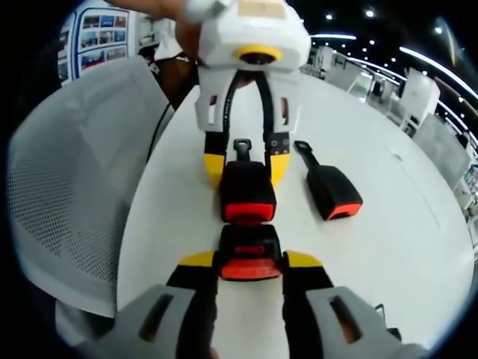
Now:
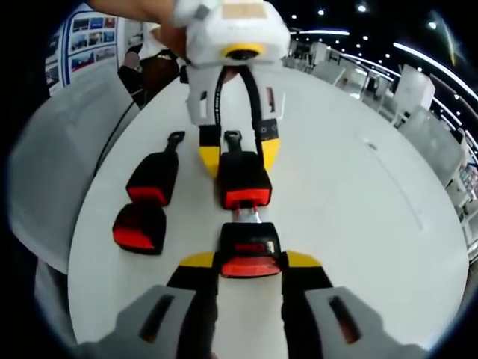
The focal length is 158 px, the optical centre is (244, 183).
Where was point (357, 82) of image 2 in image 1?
[363, 86]
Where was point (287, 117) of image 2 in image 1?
[332, 129]
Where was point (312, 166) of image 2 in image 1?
[368, 178]
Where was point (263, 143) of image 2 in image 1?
moved
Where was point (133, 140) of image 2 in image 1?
[183, 144]
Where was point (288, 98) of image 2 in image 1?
[322, 108]
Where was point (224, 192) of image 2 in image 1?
moved
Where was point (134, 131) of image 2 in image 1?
[179, 133]
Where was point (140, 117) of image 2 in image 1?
[180, 119]
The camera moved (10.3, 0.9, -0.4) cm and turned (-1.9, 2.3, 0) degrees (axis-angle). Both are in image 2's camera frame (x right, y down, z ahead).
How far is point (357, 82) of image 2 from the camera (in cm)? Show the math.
Same point in image 1: (363, 86)
Lens distortion: too large to triangulate
Estimated depth ≈ 354.9 cm
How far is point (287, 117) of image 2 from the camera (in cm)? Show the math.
Same point in image 1: (332, 129)
Lens distortion: too large to triangulate
Estimated depth ≈ 33.8 cm
